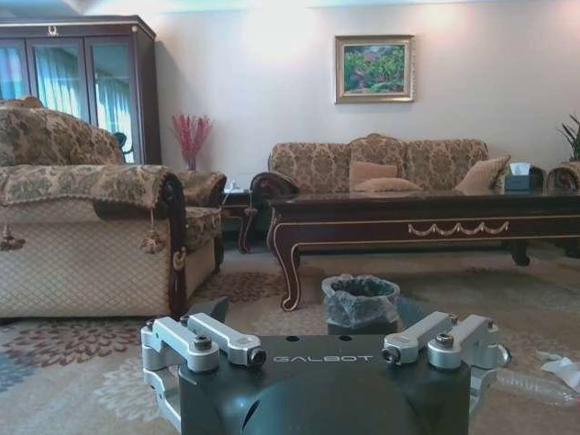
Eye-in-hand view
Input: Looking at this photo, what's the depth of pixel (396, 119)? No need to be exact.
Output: 369 centimeters
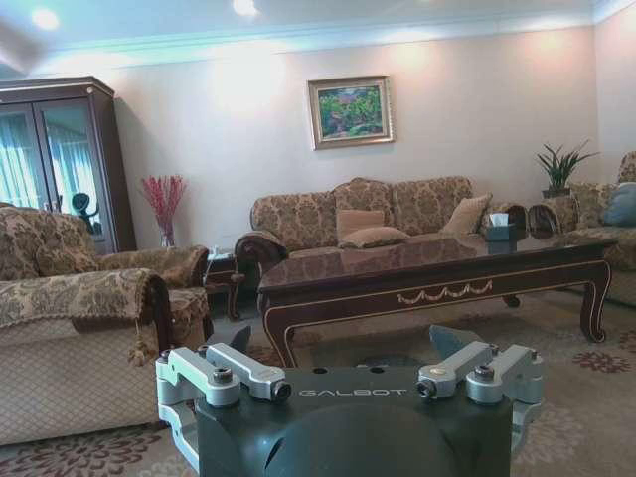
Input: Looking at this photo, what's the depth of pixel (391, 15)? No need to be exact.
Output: 371 centimeters
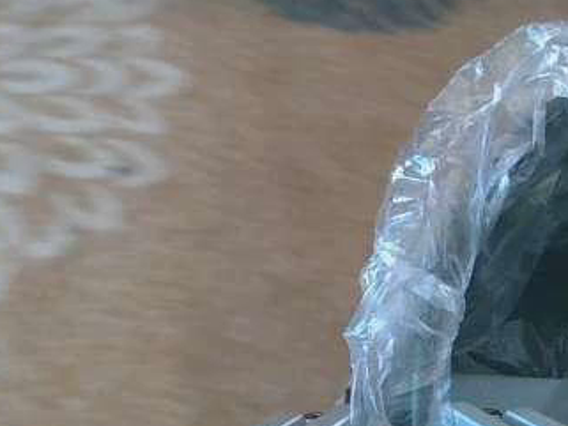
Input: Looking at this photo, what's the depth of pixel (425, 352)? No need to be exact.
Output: 15 centimeters
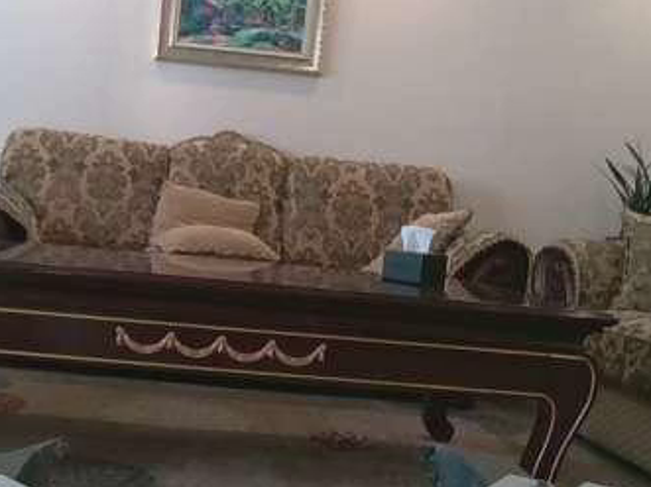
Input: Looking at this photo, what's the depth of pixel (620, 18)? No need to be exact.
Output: 410 centimeters
